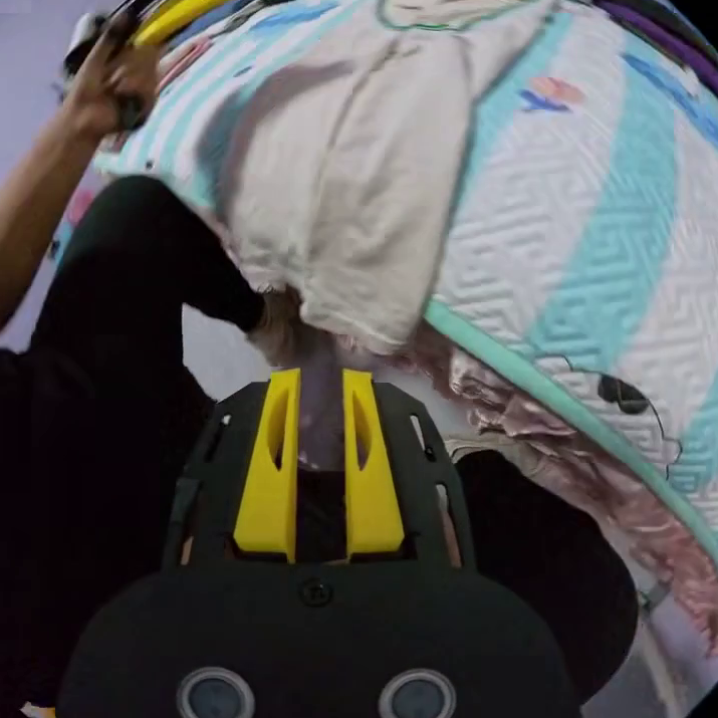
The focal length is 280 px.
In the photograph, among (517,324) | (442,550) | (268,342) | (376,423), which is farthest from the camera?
(268,342)

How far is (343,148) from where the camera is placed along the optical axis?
198 millimetres

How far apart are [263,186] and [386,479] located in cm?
28.0

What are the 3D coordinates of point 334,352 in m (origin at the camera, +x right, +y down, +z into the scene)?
(-0.071, -0.018, 0.843)

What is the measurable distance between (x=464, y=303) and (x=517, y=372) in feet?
0.203

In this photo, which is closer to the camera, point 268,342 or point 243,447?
point 243,447

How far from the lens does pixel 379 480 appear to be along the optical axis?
0.073 meters

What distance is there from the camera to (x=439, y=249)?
19.0 centimetres

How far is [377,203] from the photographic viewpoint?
200mm

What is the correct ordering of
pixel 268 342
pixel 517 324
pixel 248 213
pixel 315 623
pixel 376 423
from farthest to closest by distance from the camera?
pixel 268 342, pixel 248 213, pixel 517 324, pixel 376 423, pixel 315 623

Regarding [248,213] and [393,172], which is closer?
[393,172]

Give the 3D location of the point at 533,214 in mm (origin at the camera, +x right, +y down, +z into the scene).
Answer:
(112, -90, 149)

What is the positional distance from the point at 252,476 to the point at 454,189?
203 millimetres

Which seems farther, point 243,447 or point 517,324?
point 517,324

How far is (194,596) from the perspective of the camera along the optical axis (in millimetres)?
36

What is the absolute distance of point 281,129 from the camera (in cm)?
21.1

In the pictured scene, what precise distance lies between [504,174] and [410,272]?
97 millimetres

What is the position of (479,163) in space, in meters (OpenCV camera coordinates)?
(0.084, -0.130, 0.158)

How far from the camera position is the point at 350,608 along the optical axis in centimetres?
4.0

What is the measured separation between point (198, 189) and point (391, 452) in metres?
0.395

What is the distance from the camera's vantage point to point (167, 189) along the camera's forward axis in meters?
0.315

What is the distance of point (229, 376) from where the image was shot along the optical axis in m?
1.048

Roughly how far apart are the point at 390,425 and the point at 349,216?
18.4 cm
